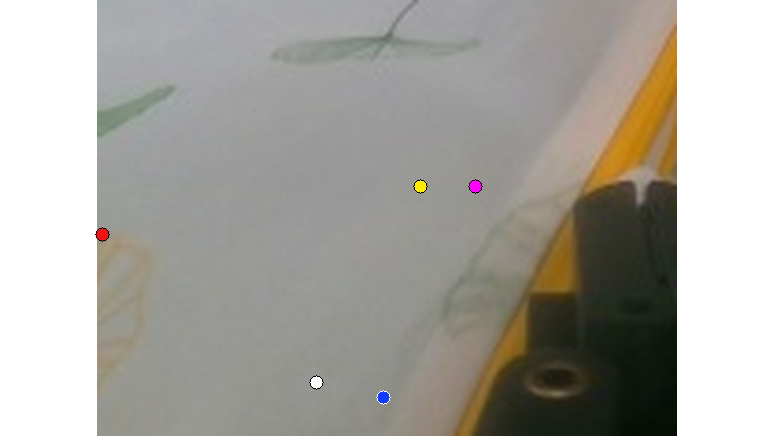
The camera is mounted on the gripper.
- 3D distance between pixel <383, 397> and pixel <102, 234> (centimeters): 8.1
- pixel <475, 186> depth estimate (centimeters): 21.7
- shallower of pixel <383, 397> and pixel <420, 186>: pixel <383, 397>
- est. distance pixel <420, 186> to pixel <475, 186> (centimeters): 1.5
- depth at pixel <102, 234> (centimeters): 21.2
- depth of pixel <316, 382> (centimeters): 18.4
